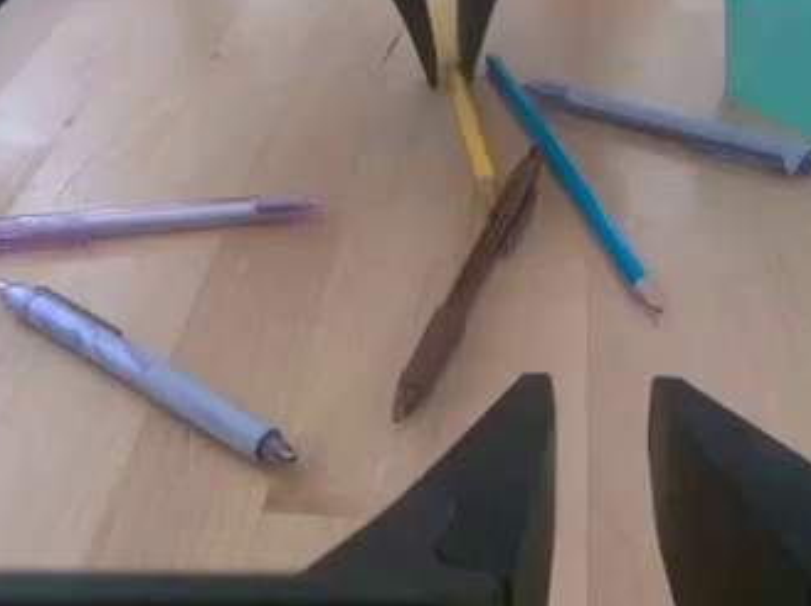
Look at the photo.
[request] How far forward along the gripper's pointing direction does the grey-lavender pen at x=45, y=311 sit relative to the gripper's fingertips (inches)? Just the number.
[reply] 6.3
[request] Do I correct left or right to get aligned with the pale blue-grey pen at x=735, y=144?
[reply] right
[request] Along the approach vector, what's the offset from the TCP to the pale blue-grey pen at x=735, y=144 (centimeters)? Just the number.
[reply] 24.0
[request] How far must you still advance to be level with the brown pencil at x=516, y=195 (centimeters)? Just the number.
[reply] 21.9
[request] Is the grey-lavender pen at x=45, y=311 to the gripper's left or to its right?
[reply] left
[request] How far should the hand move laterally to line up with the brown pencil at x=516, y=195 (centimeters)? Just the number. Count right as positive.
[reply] -1.5
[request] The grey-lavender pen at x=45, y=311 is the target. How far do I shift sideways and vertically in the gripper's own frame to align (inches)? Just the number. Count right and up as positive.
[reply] -7.0, -1.8
